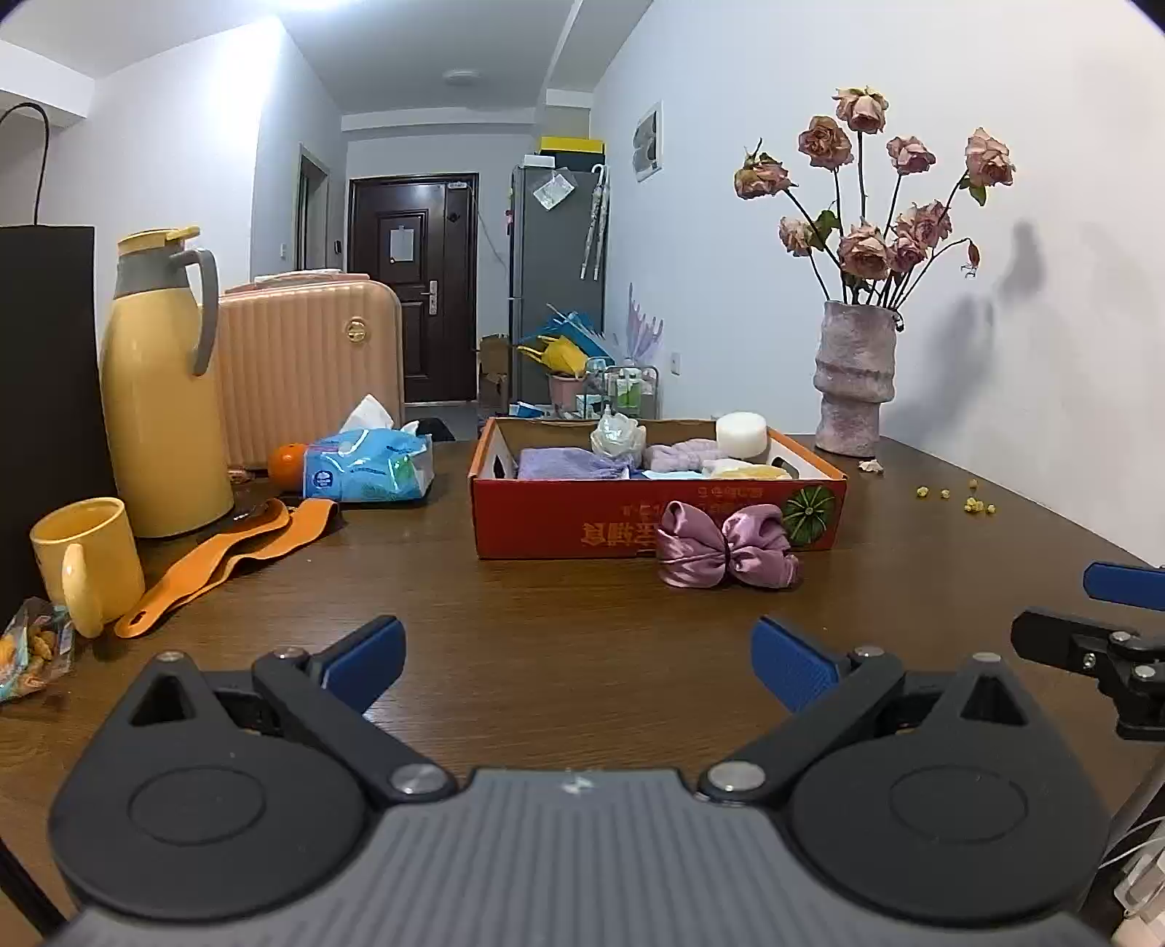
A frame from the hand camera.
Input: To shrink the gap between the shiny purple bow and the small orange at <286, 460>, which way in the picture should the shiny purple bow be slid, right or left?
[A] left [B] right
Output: [A]
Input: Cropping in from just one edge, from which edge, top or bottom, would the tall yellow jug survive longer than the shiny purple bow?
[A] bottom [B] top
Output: [A]
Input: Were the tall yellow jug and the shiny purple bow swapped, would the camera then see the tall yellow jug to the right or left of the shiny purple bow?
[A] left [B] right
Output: [B]
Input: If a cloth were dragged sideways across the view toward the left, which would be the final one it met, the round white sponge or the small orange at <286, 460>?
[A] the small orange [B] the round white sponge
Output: [A]
